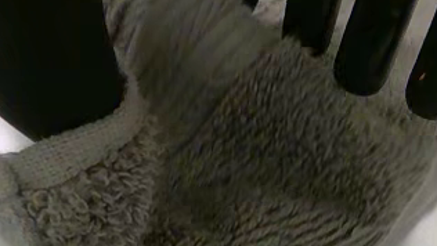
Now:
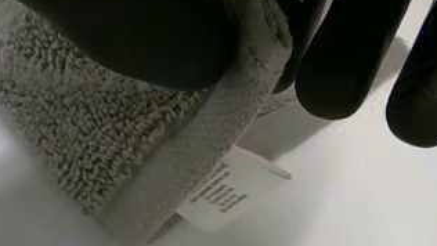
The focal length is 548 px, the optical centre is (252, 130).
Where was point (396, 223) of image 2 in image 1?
out of view
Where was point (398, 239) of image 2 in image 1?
out of view
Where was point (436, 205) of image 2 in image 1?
out of view
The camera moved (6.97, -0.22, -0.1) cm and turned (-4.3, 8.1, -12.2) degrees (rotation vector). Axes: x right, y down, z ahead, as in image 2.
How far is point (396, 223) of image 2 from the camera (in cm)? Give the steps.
In image 1: out of view, so can't triangulate
Estimated depth ≈ 27.7 cm
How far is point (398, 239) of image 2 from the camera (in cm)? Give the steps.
In image 1: out of view, so can't triangulate
Estimated depth ≈ 27.0 cm
